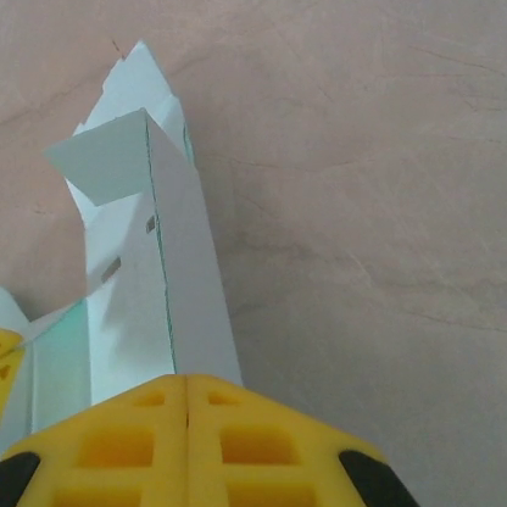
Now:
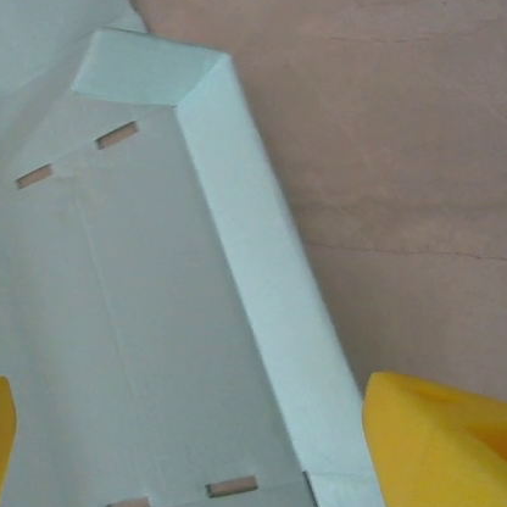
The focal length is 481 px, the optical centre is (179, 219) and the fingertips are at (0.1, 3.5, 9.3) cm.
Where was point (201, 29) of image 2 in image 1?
[325, 126]
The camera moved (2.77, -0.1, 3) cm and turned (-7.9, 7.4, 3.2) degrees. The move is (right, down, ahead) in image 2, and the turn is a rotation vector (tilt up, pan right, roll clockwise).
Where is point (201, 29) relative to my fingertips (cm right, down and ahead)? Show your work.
In image 1: (325, 126)
Lens distortion: small
With the camera's turn undone = (325, 126) rotated by (7.9, -7.4, -3.2) degrees = (256, 52)
Shift in x = 256 - 201 = 55 px
Pixels from centre = 256 - 179 = 77 px
Depth = (focal length * move right - pixels from centre * move ahead) / shift = (481 * 2.77 - 77 * 3) / 55 = (1332.37 - 231) / 55 = 1101.37 / 55 = 20.0 cm
Right of the camera = (x - centre x) * depth / focal length = (201 - 179) * 20.0 / 481 = 0.9 cm
Down from the camera = (y - centre y) * depth / focal length = (29 - 219) * 20.0 / 481 = -7.9 cm
From the fingertips = (right, down, depth) - fingertips = (0.9, -7.9, 20.0) - (0.1, 3.5, 9.3) = (0.8, -11.4, 10.7) cm
If I closed now, would that point be between the fingertips? no
